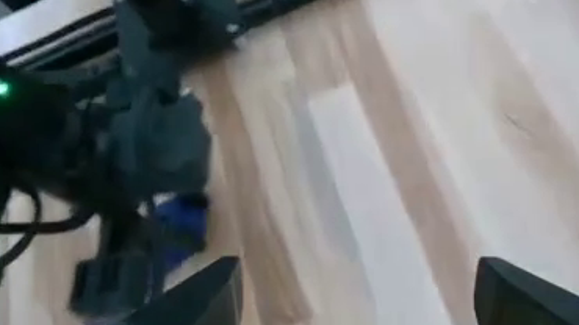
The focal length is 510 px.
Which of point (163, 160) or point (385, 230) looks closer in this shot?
point (163, 160)

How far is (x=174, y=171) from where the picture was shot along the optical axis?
32.8 centimetres

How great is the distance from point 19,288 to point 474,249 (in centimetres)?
39.4

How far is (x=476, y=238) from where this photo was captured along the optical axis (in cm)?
35.3

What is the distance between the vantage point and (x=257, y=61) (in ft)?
1.608

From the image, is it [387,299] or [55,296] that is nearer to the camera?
[387,299]

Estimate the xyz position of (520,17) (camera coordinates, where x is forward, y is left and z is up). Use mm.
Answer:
(422, -194, 121)

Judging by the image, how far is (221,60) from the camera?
505mm

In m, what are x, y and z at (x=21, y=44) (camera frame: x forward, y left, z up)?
(0.598, 0.303, 0.133)

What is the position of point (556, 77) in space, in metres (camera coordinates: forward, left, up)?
(0.388, -0.208, 0.066)

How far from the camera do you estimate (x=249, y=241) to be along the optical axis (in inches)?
16.13

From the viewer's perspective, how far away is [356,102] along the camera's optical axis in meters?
0.436

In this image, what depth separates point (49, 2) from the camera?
0.618 meters

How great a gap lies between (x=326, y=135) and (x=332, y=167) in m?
0.032

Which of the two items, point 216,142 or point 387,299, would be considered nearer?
point 387,299

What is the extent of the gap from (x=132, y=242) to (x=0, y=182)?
8.2 centimetres

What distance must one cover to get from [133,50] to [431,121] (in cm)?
29.6

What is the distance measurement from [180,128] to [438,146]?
0.197 m

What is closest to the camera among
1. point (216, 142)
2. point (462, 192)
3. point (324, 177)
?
point (462, 192)

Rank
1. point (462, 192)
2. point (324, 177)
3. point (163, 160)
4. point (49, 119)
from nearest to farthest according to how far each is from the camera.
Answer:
1. point (49, 119)
2. point (163, 160)
3. point (462, 192)
4. point (324, 177)

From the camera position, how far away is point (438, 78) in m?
0.421

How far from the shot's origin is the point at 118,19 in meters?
0.538

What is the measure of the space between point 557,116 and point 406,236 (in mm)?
147
